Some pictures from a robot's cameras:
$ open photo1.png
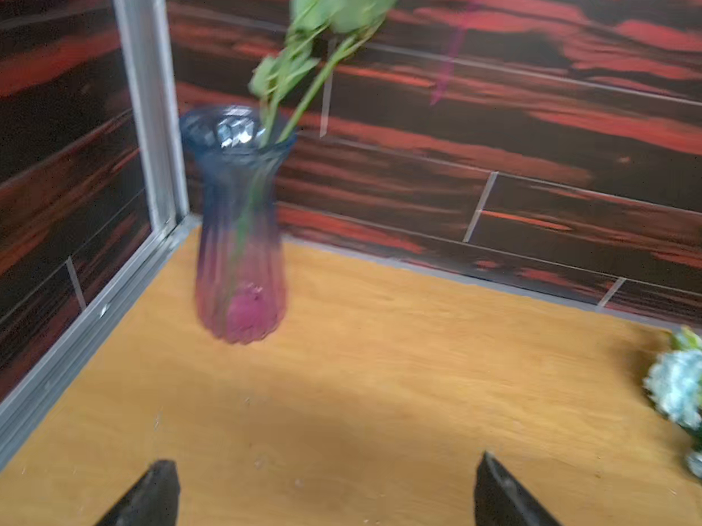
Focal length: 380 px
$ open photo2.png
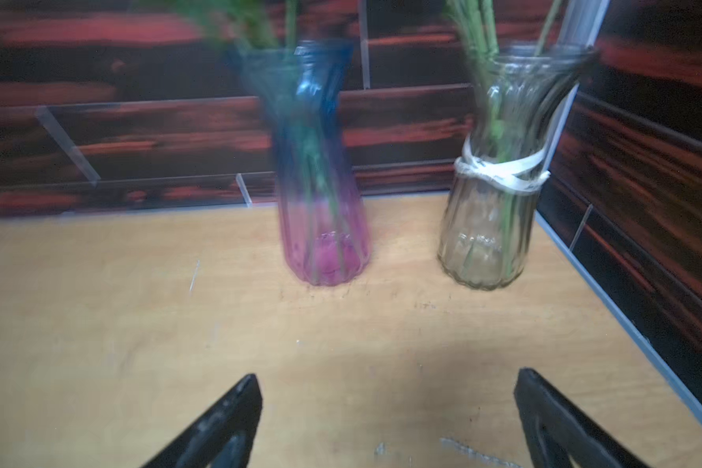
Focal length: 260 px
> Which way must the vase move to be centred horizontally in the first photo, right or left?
right
